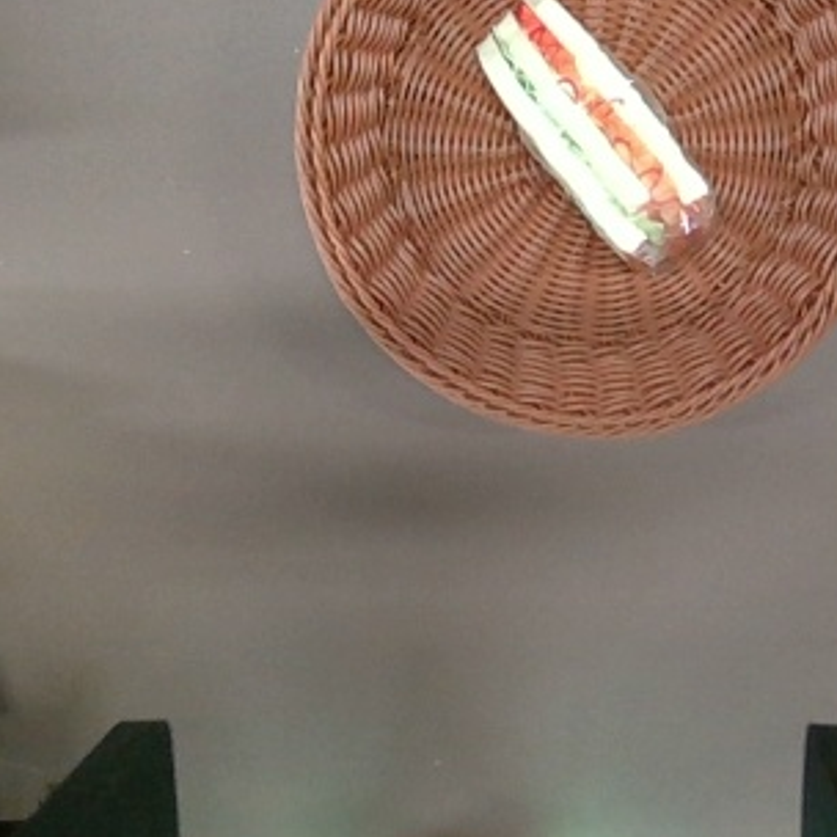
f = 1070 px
Question: If the basket seen at [408, 246] were used as a stand-in for the size of the sandwich, would that overestimate or underestimate the size of the sandwich?
Answer: Overestimate.

Question: To tow the sandwich toward the nearer side edge of the picture, do you pull it left?
Answer: No.

Question: In a largest-first ranking, would it be wrong to place the sandwich behind the basket seen at [408, 246]?
Answer: No.

